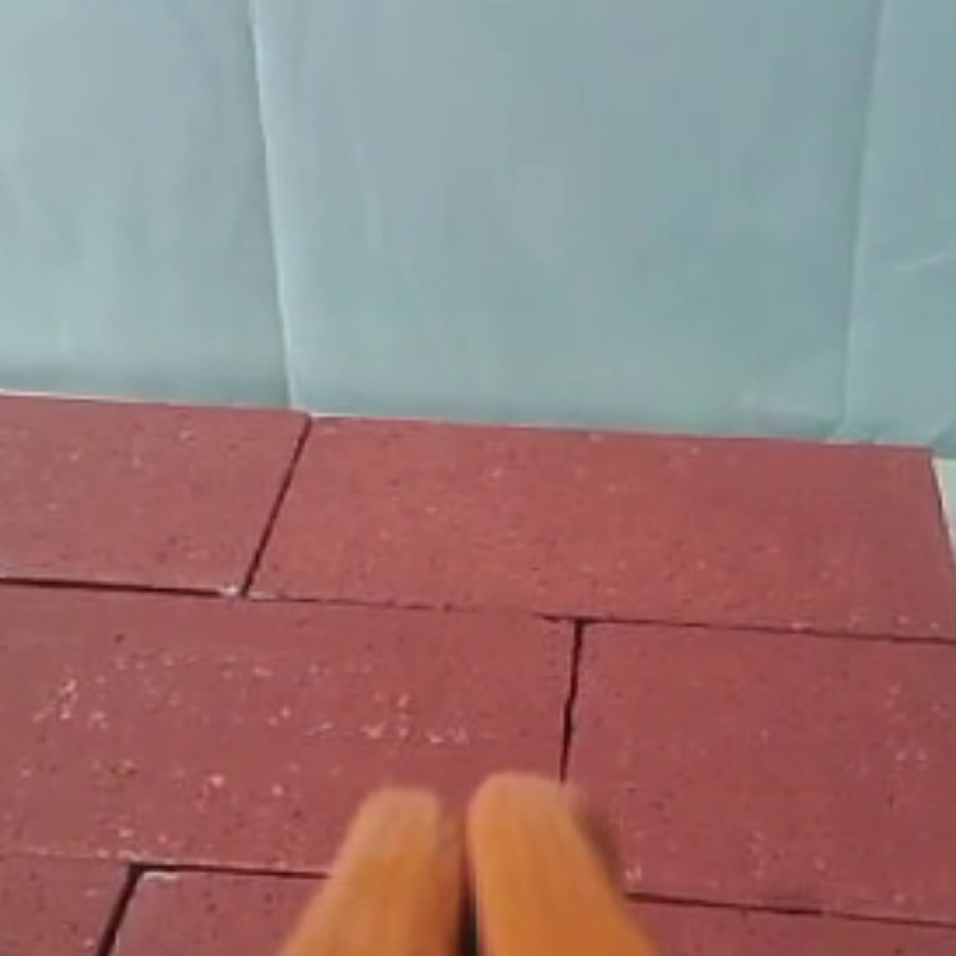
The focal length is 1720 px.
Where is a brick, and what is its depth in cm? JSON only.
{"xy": [404, 513], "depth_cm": 61.5}
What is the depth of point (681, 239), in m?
0.722
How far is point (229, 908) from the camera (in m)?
0.459
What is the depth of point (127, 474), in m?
0.637
